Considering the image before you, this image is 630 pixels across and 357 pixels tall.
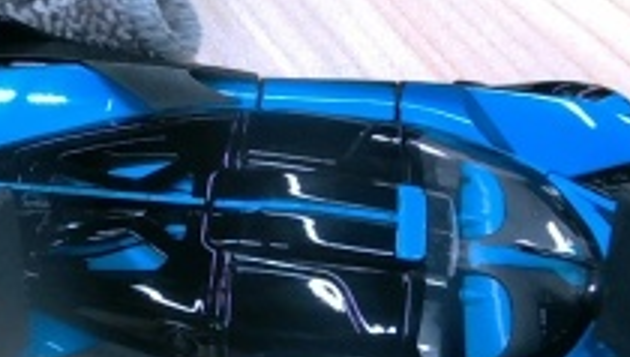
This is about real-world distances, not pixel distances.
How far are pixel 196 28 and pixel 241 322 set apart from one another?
7.4 centimetres

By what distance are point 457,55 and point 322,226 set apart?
75mm

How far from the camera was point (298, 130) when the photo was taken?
10.5 cm

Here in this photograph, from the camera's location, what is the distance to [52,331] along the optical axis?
88mm

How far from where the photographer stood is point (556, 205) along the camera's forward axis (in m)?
0.109

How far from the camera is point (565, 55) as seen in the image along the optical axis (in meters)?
0.153

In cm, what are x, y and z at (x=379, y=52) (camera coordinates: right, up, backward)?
(1.4, 2.9, -15.1)

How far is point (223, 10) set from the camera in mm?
154

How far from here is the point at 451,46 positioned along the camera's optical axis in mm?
153

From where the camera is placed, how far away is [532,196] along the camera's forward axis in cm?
10.9

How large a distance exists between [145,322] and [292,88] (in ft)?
0.158

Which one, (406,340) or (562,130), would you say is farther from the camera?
(562,130)

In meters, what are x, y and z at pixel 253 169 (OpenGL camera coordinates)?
(-0.009, 0.001, -0.098)

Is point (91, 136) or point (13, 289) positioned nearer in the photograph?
point (13, 289)

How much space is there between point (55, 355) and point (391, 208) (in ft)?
0.169

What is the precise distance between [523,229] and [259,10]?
83 mm

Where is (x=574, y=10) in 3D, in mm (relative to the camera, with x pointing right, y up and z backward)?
(60, 39, -159)

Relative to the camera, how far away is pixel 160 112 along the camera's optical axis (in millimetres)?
106

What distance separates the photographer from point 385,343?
0.092 metres

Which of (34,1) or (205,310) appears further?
(34,1)

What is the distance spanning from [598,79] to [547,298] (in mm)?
69
